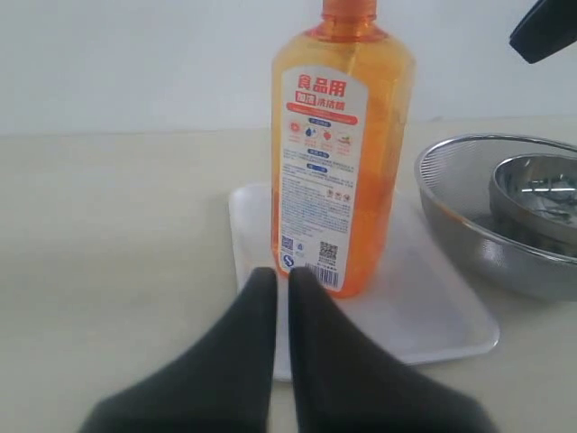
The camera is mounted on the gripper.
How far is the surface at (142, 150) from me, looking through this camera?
62.3 centimetres

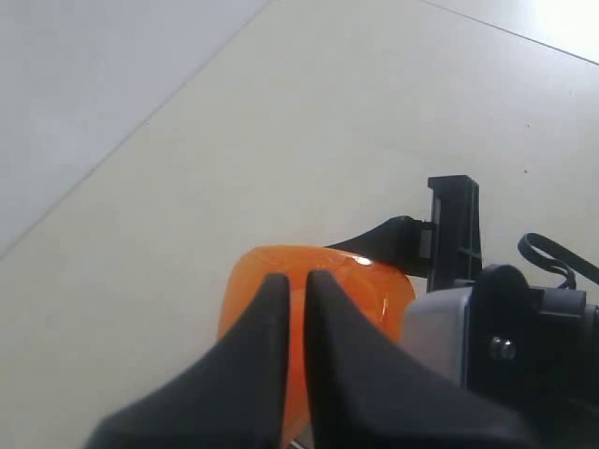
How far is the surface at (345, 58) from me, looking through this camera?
55.8 centimetres

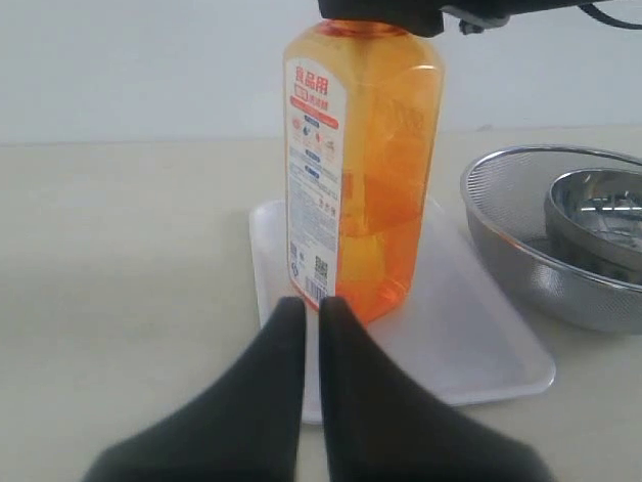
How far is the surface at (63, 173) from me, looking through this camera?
58.0 centimetres

